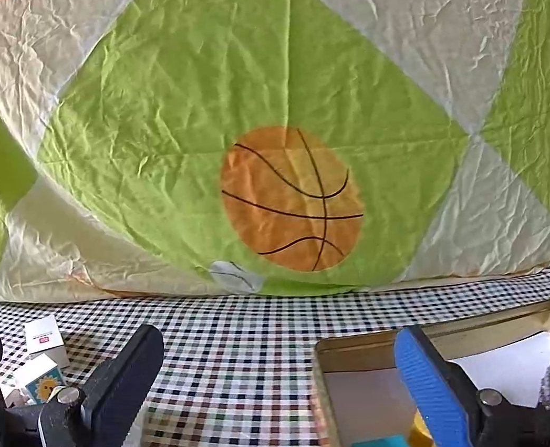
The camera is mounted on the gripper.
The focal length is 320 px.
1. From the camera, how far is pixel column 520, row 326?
24 centimeters
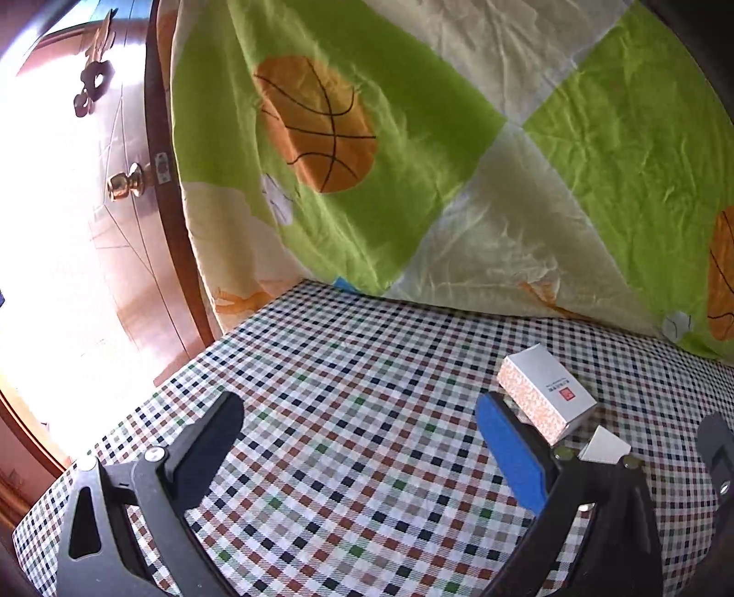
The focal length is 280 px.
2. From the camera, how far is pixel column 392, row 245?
27 centimeters
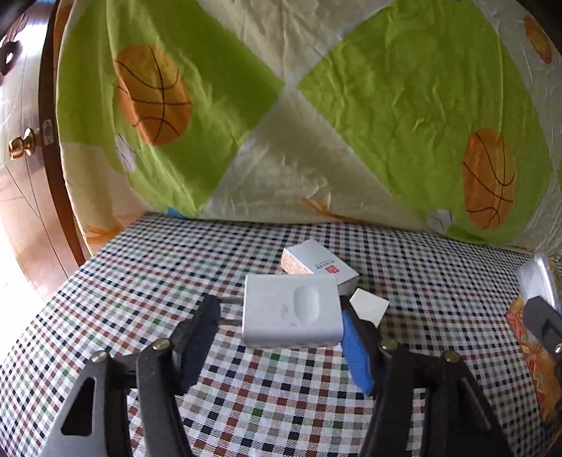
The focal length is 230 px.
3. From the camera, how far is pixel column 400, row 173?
27 centimeters
